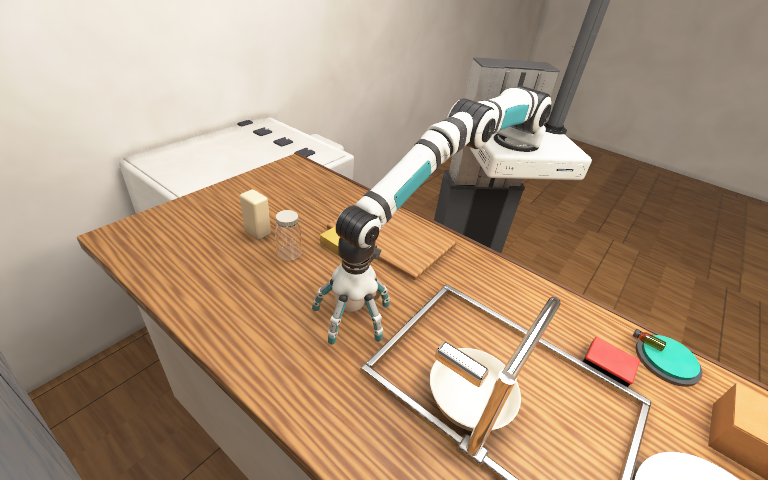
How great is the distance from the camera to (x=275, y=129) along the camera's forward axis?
187.0 centimetres

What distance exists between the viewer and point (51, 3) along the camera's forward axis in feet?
3.90

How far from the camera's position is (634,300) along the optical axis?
8.029 ft

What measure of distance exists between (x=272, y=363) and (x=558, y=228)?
2.67m

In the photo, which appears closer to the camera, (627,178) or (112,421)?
(112,421)

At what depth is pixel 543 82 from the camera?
4.217 feet

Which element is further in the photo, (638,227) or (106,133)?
(638,227)

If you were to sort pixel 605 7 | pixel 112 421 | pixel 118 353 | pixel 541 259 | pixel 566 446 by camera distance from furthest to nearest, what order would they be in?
pixel 541 259 > pixel 118 353 > pixel 112 421 > pixel 605 7 > pixel 566 446

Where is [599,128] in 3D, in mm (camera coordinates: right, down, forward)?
(2294, -1187, 4274)

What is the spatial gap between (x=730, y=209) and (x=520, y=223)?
6.768 feet

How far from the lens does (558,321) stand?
3.385ft

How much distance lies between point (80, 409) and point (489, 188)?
6.049 feet

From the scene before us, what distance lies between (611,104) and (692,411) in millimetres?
4053

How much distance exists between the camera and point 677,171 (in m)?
4.01

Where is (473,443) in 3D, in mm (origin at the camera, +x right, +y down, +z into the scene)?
(157, 356, 703)

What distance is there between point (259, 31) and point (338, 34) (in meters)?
0.50

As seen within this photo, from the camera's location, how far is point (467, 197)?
152.0 cm

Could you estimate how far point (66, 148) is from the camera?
1378mm

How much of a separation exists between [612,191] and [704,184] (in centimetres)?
109.7

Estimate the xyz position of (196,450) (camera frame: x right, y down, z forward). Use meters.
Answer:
(-0.717, 0.805, 1.536)

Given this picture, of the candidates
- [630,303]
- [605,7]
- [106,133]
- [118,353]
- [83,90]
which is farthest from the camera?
[630,303]

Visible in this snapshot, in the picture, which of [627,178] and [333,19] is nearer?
[333,19]

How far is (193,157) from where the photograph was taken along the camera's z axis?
158.7cm
